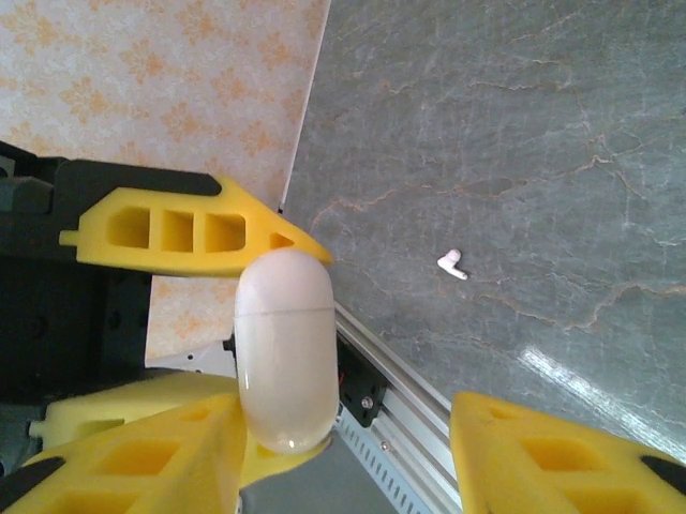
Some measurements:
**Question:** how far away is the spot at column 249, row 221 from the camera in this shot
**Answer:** The depth is 11.1 centimetres.

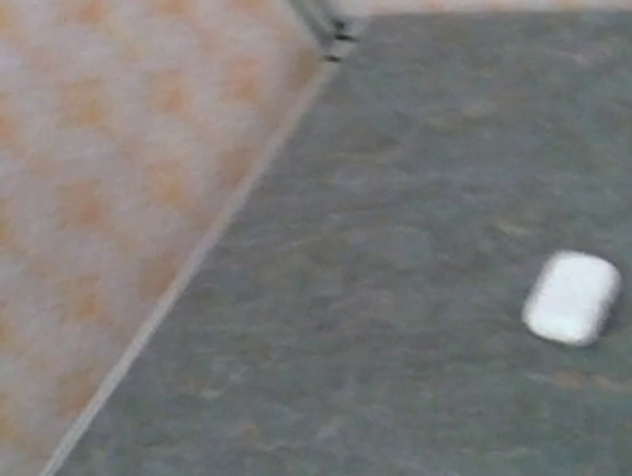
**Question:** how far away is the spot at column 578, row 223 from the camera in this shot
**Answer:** The depth is 60.1 centimetres.

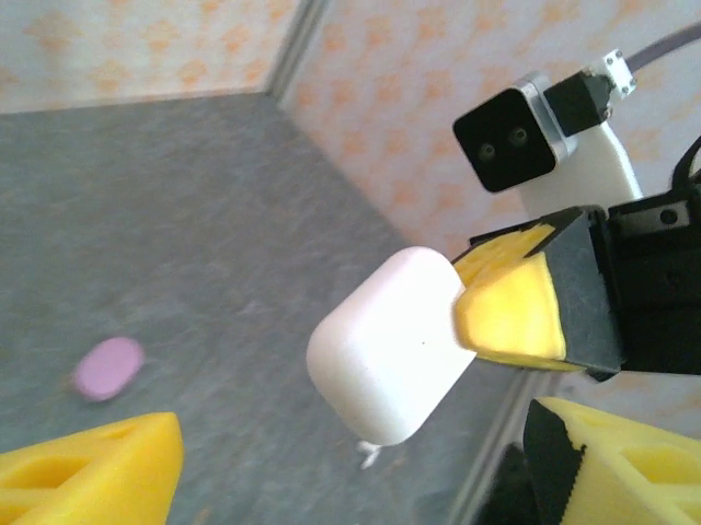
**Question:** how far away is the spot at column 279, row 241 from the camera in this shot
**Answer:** The depth is 62.5 centimetres.

